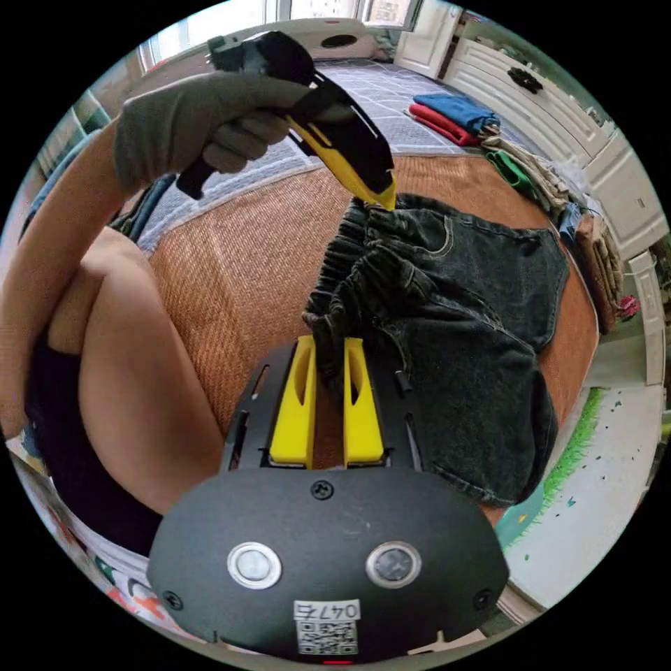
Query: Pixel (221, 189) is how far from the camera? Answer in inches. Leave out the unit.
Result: 9.5
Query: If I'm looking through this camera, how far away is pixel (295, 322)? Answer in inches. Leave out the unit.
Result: 8.7
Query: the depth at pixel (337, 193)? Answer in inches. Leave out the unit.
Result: 10.2
